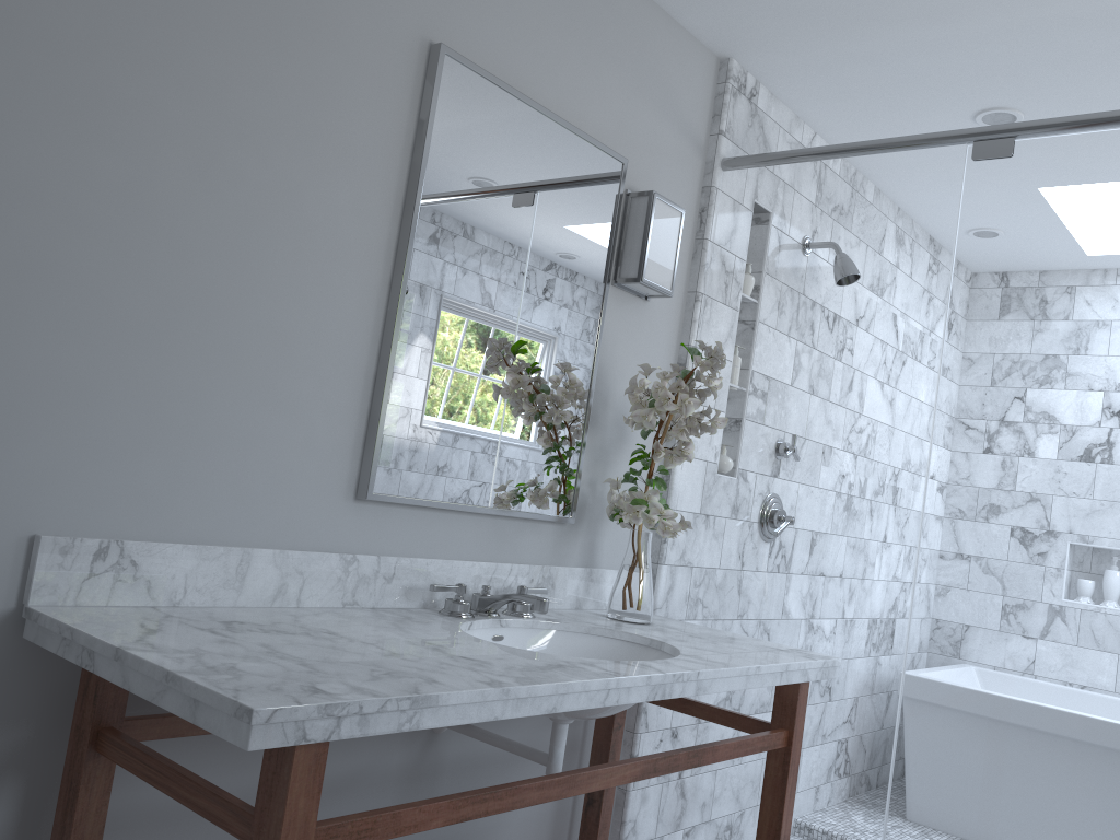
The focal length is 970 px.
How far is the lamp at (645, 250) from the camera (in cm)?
265.7
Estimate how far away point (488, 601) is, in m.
2.154
